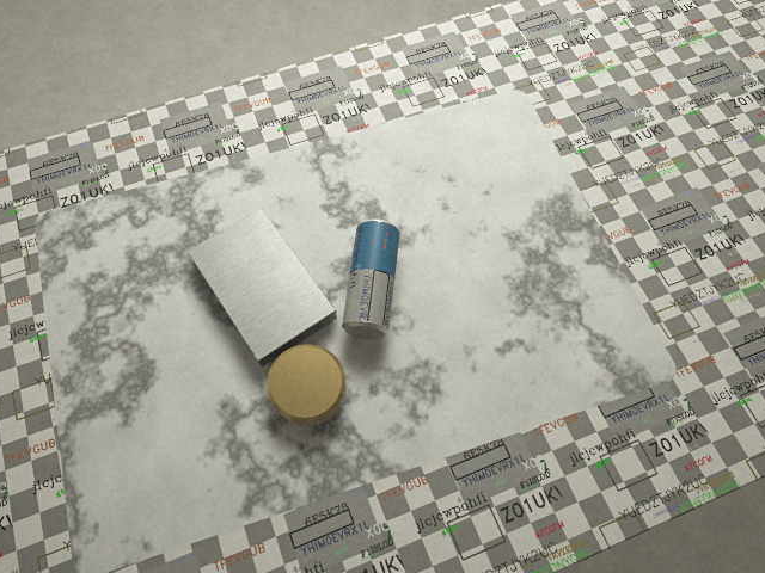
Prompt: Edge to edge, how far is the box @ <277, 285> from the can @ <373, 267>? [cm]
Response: 0.9 cm.

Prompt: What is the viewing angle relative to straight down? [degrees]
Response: 22°.

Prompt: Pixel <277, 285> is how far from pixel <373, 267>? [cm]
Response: 11.4 cm.

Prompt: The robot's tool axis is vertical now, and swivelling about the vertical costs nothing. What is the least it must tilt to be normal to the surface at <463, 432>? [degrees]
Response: 0°.

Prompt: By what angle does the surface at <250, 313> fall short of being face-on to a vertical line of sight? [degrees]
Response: 0°.

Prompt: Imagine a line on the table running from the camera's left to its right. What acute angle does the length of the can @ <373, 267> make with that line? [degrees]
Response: 83°.

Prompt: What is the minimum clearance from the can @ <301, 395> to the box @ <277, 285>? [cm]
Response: 0.8 cm.

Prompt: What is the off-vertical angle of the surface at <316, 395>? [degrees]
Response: 90°.

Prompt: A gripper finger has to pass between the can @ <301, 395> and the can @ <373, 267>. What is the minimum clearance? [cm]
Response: 3.1 cm.

